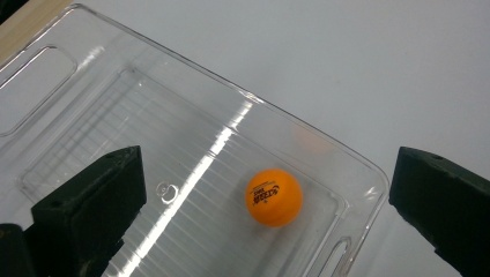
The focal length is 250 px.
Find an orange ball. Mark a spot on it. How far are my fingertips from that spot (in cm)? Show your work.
Where the fingertips would meet: at (266, 155), depth ≈ 11.4 cm
Orange ball: at (273, 193), depth ≈ 16.2 cm
Ahead = object depth - fingertip depth = 16.2 - 11.4 = 4.8 cm
Right of the fingertips ≈ 0.9 cm
Down from the fingertips ≈ 2.8 cm
Distance = √(ahead² + right² + down²) = √(4.8² + 0.9² + 2.8²) = 5.6 cm
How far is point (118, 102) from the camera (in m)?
0.254
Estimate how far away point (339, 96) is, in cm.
23.3
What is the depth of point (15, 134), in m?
0.254
